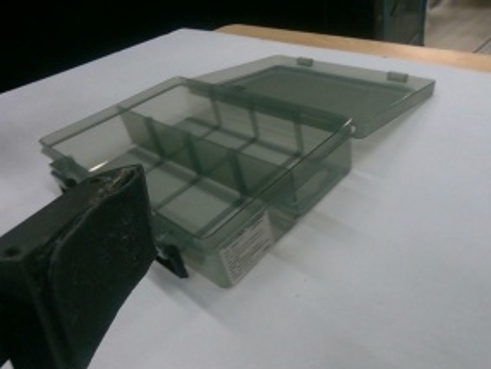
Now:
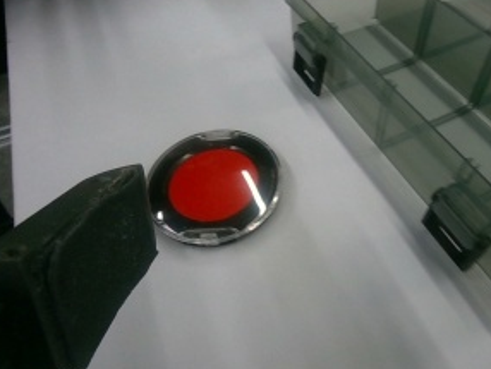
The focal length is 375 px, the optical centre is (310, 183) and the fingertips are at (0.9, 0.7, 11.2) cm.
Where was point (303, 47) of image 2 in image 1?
[57, 178]
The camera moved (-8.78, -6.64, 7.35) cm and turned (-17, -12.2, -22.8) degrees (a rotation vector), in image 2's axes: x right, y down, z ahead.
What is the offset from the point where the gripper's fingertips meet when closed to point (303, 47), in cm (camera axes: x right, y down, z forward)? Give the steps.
In image 1: (57, 178)
Lens distortion: small
Corrected for the turn = (57, 178) rotated by (17, 12.2, 22.8) degrees = (185, -10)
Parallax in x = 185 − 303 = -118 px
Pixels from centre = 185 − 310 = -125 px
Depth = (focal length × move right − pixels from centre × move ahead) / parallax = (375 × (-8.78) − (-125) × 7.35) / (-118) = (-3292.5 − (-918.75)) / (-118) = -2373.75 / (-118) = 20.1 cm
Right of the camera = (x − centre x) × depth / focal length = (303 − 310) × 20.1 / 375 = -0.4 cm
Down from the camera = (y − centre y) × depth / focal length = (47 − 183) × 20.1 / 375 = -7.3 cm
Offset = (right, down, depth) − fingertips = (-0.4, -7.3, 20.1) − (0.9, 0.7, 11.2) = (-1.3, -8.0, 8.9) cm
If I closed now, would that point be between the fingertips? no
